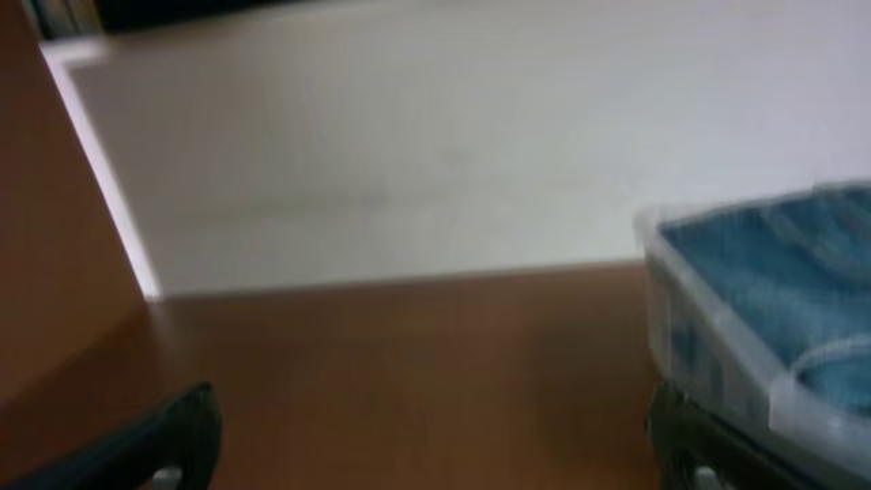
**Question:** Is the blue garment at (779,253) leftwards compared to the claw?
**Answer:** no

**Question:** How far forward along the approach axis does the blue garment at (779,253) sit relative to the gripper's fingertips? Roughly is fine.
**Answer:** Estimated 0.20 m.

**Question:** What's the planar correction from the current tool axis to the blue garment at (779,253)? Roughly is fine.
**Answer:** Go 0.24 m right and 0.07 m down.

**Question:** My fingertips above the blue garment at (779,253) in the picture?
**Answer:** No.

